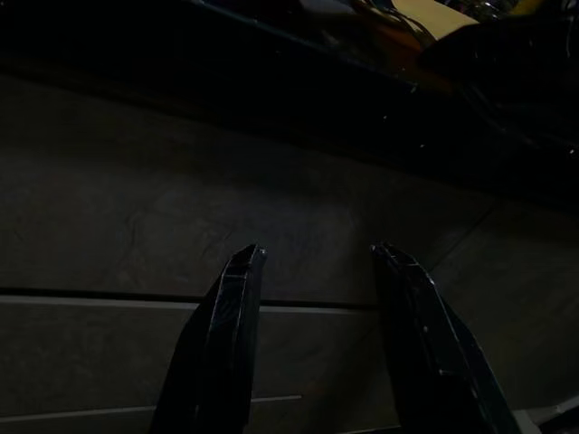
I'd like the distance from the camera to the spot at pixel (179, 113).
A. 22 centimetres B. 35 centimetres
A. 22 centimetres
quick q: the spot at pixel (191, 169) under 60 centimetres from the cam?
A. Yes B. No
A. Yes
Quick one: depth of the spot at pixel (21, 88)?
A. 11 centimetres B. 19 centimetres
B. 19 centimetres
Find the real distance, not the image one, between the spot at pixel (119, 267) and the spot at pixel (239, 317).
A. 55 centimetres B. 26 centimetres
B. 26 centimetres
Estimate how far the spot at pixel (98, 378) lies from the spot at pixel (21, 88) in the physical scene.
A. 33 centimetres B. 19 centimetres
A. 33 centimetres
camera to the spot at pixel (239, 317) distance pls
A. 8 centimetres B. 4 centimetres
A. 8 centimetres
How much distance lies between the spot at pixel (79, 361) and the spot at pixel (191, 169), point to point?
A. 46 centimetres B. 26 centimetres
B. 26 centimetres
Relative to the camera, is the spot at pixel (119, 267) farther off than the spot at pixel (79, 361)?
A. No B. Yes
A. No
